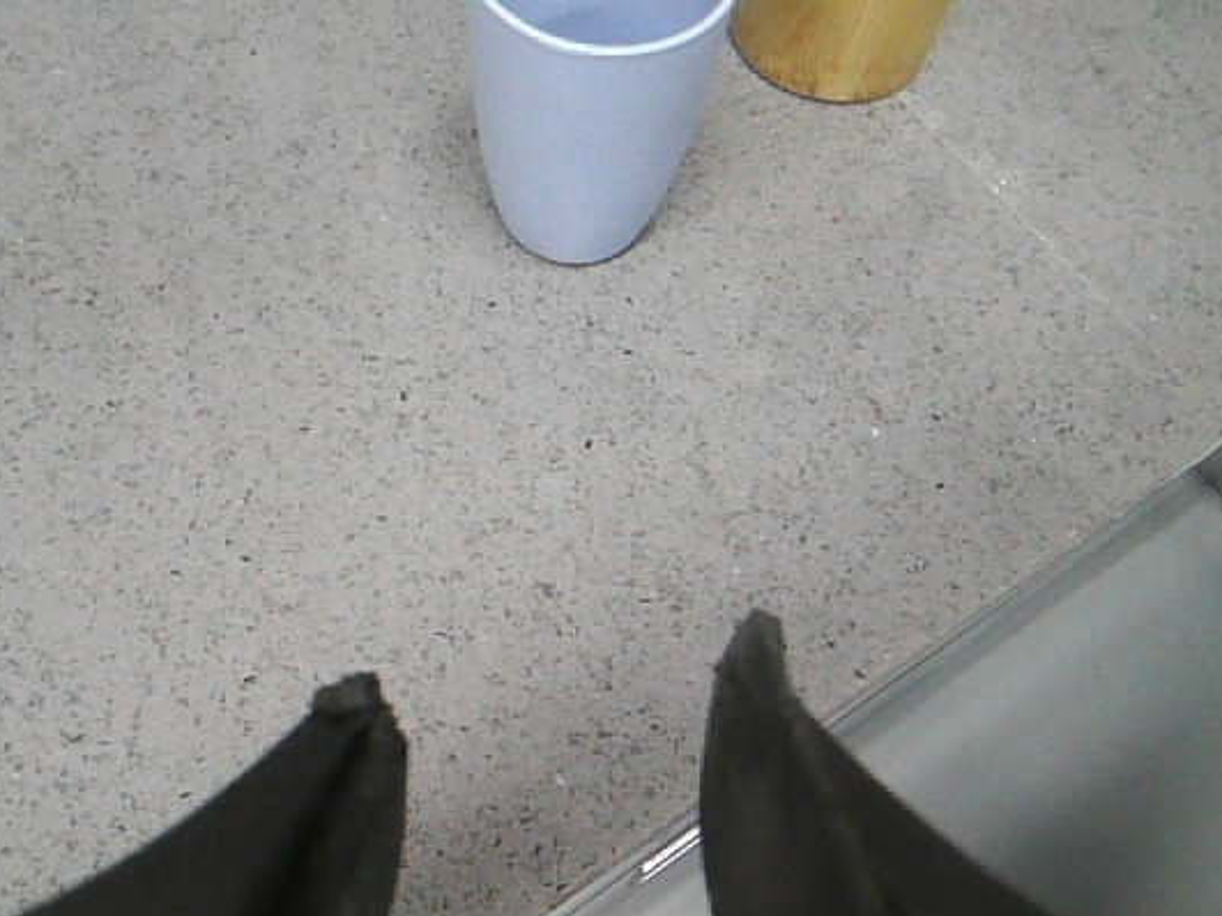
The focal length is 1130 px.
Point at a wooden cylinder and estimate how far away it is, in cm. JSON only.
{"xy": [843, 51], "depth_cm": 42.0}
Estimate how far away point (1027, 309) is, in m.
0.405
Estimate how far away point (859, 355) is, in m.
0.390
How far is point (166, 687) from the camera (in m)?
0.320
